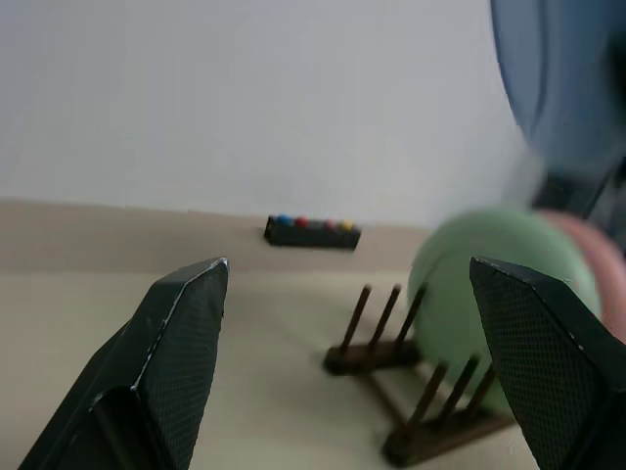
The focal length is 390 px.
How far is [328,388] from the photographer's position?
36.2 centimetres

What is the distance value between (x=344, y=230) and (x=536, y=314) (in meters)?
0.623

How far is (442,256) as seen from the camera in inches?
14.96

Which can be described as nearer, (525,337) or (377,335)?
(525,337)

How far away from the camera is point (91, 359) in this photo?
63mm

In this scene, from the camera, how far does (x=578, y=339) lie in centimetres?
6.4

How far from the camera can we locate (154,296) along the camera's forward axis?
0.073 metres

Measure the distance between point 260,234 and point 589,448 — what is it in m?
0.635

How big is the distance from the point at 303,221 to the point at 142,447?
60.3 centimetres

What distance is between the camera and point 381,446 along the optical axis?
31.6 centimetres

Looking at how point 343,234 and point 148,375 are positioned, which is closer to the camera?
point 148,375

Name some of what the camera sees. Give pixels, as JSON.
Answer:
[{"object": "green plate", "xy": [450, 284]}]

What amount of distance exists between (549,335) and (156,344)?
0.226ft

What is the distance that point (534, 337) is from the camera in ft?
0.242

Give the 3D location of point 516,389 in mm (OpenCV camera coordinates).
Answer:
(43, 32, 80)

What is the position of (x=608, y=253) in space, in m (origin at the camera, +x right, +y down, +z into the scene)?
(0.266, 0.013, 0.343)

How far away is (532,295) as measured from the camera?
7.5 cm

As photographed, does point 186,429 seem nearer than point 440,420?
Yes
